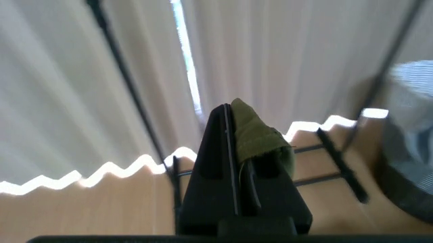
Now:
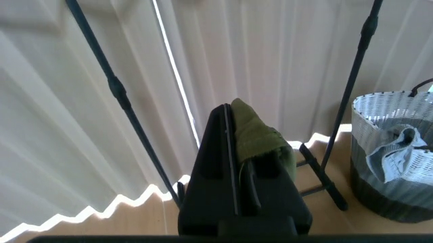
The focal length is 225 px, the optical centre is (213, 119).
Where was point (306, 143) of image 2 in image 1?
[323, 126]
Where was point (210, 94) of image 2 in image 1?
[218, 47]
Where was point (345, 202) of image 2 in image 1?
[366, 193]
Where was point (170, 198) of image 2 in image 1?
[163, 171]
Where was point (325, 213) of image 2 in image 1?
[341, 204]
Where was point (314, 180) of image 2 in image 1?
[330, 167]
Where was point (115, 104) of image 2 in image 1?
[99, 39]
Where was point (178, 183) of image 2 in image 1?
[174, 157]
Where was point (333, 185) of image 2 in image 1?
[352, 174]
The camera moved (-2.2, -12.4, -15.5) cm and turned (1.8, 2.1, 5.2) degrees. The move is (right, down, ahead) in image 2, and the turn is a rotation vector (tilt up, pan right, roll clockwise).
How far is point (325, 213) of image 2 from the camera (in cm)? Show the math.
Match in image 1: (341, 204)
Lens distortion: small
Corrected for the turn = (341, 204) rotated by (-1.8, -2.1, -5.2) degrees = (339, 199)
Disparity in x = 339 - 325 = 14 px
Pixels from centre = 339 - 213 = 126 px
Depth = (focal length × move right - pixels from centre × move ahead) / disparity = (225 × (-2.2) - 126 × (-15.5)) / 14 = (-495 - (-1953)) / 14 = 1458 / 14 = 104.1 cm
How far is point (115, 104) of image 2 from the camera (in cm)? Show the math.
Match in image 1: (99, 39)
Lens distortion: small
Corrected for the turn = (99, 39) rotated by (-1.8, -2.1, -5.2) degrees = (83, 56)
Disparity in y = 56 - 104 = -48 px
Pixels from centre = 56 - 119 = -63 px
Depth = (focal length × move down - pixels from centre × move ahead) / disparity = (225 × (-12.4) - (-63) × (-15.5)) / (-48) = (-2790 - 976.5) / (-48) = -3766.5 / (-48) = 78.5 cm
